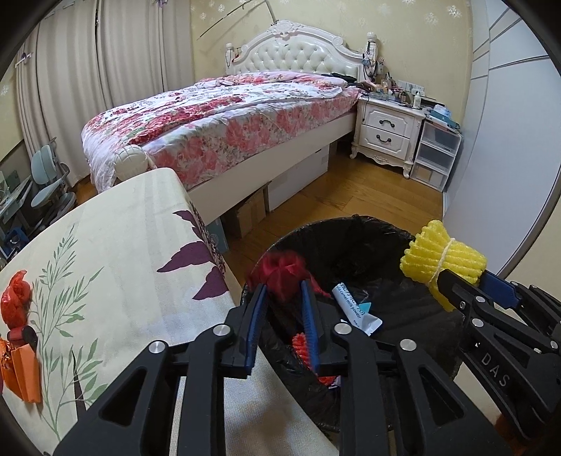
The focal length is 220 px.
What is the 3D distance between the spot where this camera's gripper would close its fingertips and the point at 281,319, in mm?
142

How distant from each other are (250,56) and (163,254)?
273.9 centimetres

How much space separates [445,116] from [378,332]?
1.635m

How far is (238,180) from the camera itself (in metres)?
0.806

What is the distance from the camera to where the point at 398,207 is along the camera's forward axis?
1220mm

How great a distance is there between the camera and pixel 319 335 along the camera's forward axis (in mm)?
73

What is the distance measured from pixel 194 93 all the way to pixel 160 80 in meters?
1.826

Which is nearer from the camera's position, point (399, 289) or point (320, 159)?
point (399, 289)

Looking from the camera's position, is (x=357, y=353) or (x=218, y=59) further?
(x=218, y=59)

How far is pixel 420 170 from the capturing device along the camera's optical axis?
1402 mm

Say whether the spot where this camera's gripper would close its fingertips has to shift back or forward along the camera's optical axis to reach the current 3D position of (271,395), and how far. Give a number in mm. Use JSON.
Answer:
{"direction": "back", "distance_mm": 29}

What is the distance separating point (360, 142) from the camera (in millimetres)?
1544

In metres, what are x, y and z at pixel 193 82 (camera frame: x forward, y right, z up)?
(2.339, -1.284, 2.217)

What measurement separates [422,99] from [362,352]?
197.7 centimetres

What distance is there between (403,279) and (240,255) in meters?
0.791

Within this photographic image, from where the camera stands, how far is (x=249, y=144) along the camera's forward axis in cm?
75.9

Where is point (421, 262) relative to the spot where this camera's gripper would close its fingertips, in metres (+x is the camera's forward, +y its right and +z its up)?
(0.007, 0.105, 0.015)

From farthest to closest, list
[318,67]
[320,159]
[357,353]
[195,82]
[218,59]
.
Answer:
[195,82], [218,59], [318,67], [320,159], [357,353]

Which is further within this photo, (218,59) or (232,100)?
(218,59)

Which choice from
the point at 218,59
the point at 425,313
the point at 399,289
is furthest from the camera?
the point at 218,59

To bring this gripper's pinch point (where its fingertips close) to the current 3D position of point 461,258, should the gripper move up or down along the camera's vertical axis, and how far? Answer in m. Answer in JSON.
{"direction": "up", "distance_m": 0.018}

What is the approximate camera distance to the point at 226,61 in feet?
6.793

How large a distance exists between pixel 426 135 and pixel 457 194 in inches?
23.18

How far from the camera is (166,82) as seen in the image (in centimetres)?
202.2

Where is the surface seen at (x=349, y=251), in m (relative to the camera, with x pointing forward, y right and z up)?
(0.321, 0.105, -0.024)

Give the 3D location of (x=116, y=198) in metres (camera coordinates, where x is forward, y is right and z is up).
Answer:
(0.241, -0.238, 0.054)

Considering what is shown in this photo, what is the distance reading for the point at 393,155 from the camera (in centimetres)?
143.7
